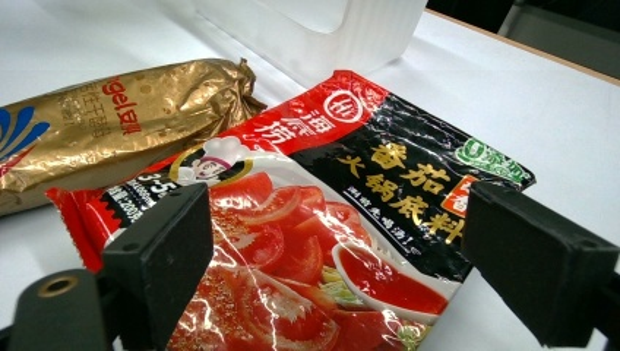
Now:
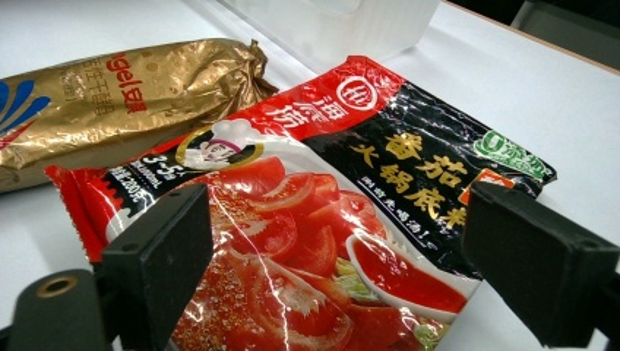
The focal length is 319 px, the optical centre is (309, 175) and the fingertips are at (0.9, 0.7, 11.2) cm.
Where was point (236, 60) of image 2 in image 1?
[225, 80]
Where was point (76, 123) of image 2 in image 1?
[75, 146]
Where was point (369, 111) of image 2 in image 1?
[355, 123]
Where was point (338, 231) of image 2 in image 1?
[324, 241]
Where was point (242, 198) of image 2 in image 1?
[231, 213]
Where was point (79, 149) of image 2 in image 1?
[78, 171]
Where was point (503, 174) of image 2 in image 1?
[484, 180]
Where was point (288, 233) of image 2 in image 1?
[276, 244]
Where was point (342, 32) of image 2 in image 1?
[328, 48]
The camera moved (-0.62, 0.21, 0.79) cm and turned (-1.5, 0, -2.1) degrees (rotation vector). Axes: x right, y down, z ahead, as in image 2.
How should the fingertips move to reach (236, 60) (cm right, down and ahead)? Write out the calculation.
Match in image 1: (225, 80)
Lens distortion: small
With the camera's turn undone = (225, 80) rotated by (1.5, 0, 2.1) degrees = (228, 68)
Shift in x = 228 - 236 = -8 px, too small to triangulate
Depth ≈ 18.8 cm
Right of the camera = (x - centre x) * depth / focal length = (236 - 309) * 18.8 / 319 = -4.3 cm
Down from the camera = (y - centre y) * depth / focal length = (60 - 175) * 18.8 / 319 = -6.8 cm
From the fingertips = (right, down, depth) - fingertips = (-4.3, -6.8, 18.8) - (0.9, 0.7, 11.2) = (-5.2, -7.5, 7.6) cm
Between the fingers? no
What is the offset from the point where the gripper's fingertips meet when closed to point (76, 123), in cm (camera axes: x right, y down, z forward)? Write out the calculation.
Match in image 1: (75, 146)
Lens distortion: small
With the camera's turn undone = (75, 146) rotated by (1.5, 0, 2.1) degrees = (76, 129)
Shift in y = 129 - 123 = 6 px, too small to triangulate
Depth ≈ 15.3 cm
Right of the camera = (x - centre x) * depth / focal length = (76 - 309) * 15.3 / 319 = -11.2 cm
Down from the camera = (y - centre y) * depth / focal length = (123 - 175) * 15.3 / 319 = -2.5 cm
From the fingertips = (right, down, depth) - fingertips = (-11.2, -2.5, 15.3) - (0.9, 0.7, 11.2) = (-12.1, -3.2, 4.1) cm
Between the fingers? no
